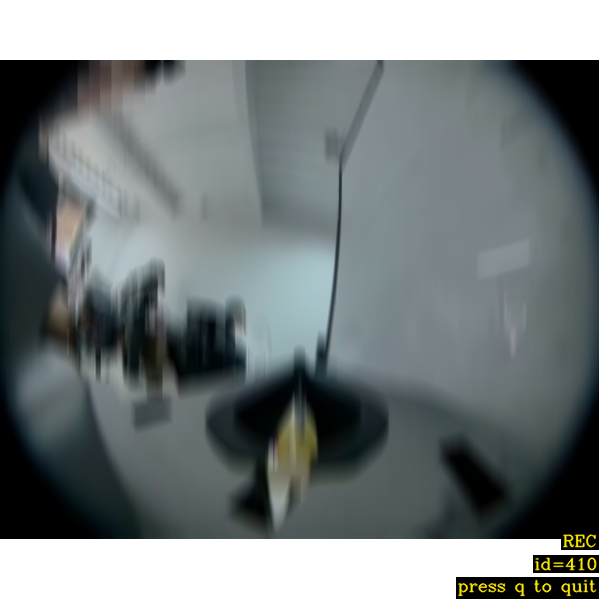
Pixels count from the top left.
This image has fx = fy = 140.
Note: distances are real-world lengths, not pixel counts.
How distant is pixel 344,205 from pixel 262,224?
2.4 m
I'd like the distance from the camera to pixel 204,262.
2.2 m
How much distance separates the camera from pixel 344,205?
0.3 m
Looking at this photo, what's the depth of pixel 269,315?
2.2 m
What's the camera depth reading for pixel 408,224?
0.1 m
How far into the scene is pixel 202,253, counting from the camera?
2.2 m
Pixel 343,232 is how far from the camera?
0.3 m
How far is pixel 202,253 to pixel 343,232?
2.7 m
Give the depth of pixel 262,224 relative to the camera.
2.4 m
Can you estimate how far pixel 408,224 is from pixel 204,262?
2.8 m
